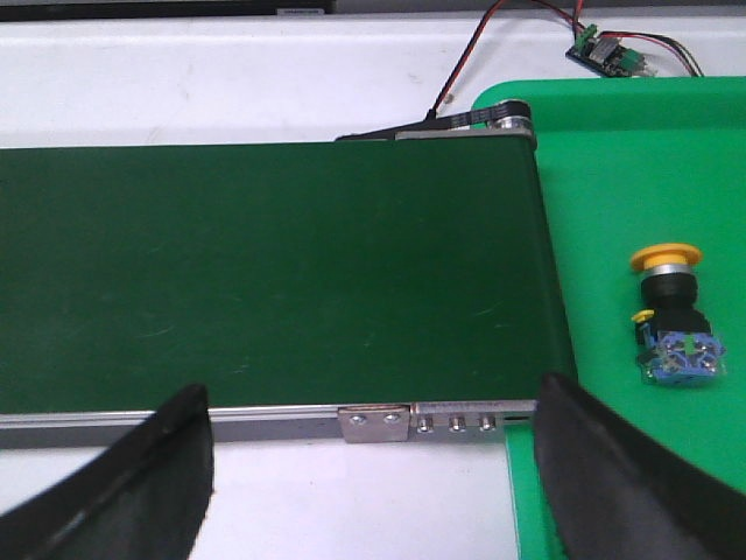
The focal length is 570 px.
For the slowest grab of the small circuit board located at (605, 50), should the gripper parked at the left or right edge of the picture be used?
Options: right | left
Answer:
left
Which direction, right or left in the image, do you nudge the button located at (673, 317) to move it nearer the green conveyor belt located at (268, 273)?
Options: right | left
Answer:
left
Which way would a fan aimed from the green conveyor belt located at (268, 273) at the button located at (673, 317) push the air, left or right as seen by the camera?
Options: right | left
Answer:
right
